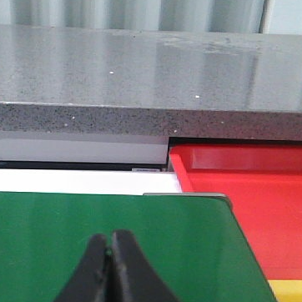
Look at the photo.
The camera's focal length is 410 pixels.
* **fingertip-to-red tray at x=276, y=203 lateral offset:** right 191 millimetres
* **camera-to-red tray at x=276, y=203 distance:** 479 millimetres
